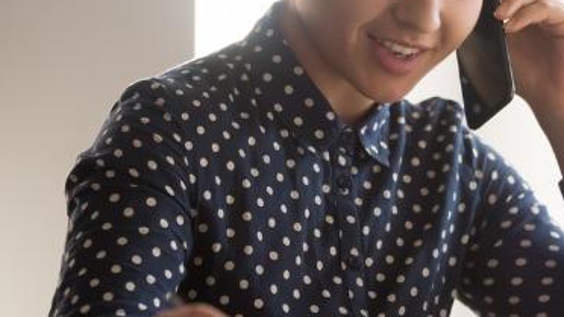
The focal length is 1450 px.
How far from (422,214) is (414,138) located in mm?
97

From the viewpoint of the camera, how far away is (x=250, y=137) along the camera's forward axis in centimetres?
143

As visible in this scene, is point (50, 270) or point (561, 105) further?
point (50, 270)

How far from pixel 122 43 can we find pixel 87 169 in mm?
1579

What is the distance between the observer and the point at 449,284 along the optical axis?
5.23 feet

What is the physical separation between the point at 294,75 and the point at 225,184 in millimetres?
155

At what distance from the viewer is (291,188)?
1.45 m

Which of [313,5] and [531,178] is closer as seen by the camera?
[313,5]

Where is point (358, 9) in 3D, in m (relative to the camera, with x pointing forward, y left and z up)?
(1.43, -0.08, 0.15)

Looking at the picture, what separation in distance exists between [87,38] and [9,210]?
388 millimetres

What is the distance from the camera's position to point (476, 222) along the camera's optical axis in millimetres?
1655

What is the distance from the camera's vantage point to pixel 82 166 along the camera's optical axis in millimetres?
1278

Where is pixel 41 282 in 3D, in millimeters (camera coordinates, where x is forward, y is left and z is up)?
(2964, 479, -248)

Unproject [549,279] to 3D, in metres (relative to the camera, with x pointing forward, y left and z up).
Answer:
(1.64, -0.30, -0.14)

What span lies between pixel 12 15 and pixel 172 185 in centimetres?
172

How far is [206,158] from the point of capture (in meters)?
1.38

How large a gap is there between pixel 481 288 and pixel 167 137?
49cm

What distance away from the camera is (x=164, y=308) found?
1216 mm

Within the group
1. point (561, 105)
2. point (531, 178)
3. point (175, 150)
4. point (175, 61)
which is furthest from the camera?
point (531, 178)

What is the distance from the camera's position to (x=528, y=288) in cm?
164

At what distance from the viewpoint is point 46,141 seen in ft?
9.63

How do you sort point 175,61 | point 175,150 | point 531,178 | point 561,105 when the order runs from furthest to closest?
point 531,178
point 175,61
point 561,105
point 175,150

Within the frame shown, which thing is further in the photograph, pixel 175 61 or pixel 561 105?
pixel 175 61
